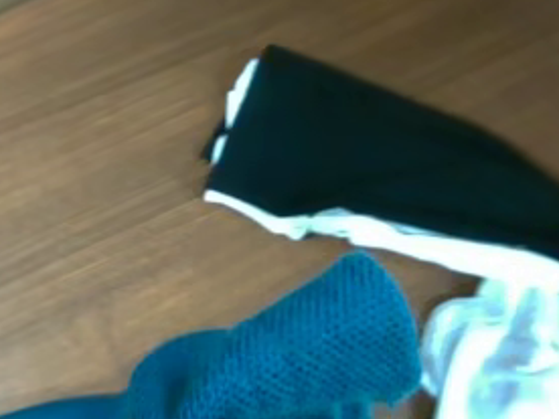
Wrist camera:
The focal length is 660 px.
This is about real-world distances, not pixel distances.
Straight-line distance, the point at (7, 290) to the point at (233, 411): 44.5 cm.
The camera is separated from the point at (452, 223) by 47.1 cm.
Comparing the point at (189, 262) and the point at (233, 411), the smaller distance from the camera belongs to the point at (233, 411).
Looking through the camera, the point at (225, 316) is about 48.5 cm away.
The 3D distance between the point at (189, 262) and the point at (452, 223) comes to 19.0 cm.
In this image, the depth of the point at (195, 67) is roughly 55.8 cm.
